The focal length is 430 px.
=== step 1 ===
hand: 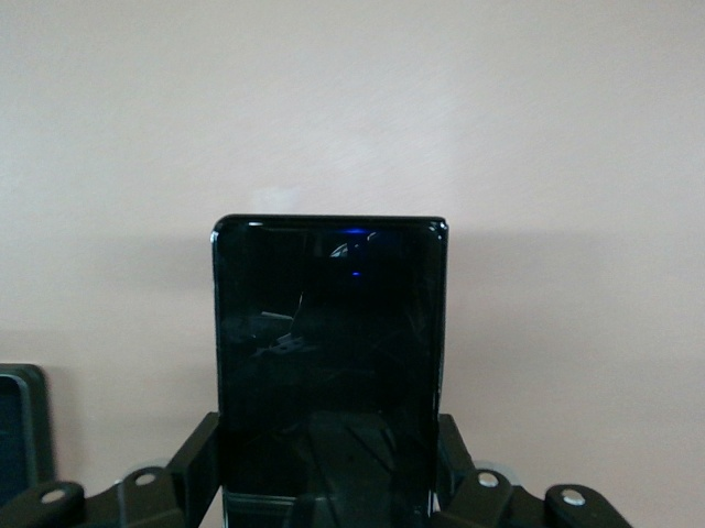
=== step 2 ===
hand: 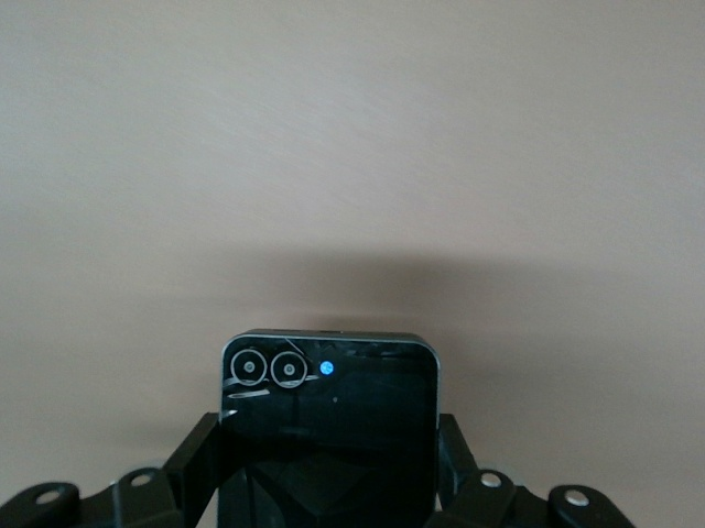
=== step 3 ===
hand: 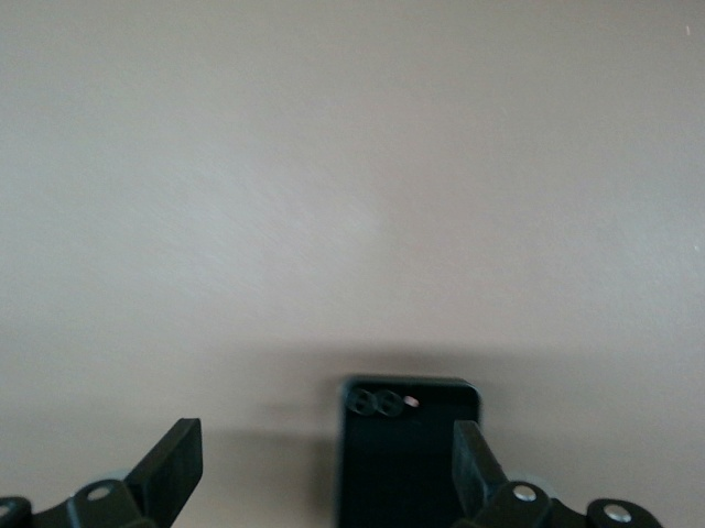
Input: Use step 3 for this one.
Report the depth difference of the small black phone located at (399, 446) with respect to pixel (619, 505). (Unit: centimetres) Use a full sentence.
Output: Relative to pixel (619, 505), the small black phone located at (399, 446) is further back by 10cm.
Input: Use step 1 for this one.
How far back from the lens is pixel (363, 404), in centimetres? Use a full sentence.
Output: Pixel (363, 404) lies at roughly 14cm from the camera.
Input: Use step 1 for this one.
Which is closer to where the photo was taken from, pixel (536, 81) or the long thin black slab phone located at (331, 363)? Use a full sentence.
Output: Looking at pixel (536, 81) and the long thin black slab phone located at (331, 363), the camera sits closer to the long thin black slab phone located at (331, 363).
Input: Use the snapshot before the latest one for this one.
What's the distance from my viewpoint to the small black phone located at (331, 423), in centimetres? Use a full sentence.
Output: The depth of the small black phone located at (331, 423) is 14cm.
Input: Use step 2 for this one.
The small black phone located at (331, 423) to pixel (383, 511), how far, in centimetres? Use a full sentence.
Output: Measured point to point, the small black phone located at (331, 423) and pixel (383, 511) are 3cm apart.
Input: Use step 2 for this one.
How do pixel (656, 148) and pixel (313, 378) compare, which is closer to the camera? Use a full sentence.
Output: Between pixel (656, 148) and pixel (313, 378), the one closer to the camera is pixel (313, 378).
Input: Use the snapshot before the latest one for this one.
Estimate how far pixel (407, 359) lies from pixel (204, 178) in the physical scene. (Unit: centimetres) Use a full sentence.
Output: A string stretched from pixel (204, 178) to pixel (407, 359) would measure 15cm.
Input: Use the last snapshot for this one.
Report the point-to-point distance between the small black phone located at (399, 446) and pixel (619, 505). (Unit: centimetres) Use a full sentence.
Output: Measured in 3D, the distance from the small black phone located at (399, 446) to pixel (619, 505) is 12cm.
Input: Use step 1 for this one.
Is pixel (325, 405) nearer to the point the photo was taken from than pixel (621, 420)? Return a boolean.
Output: true
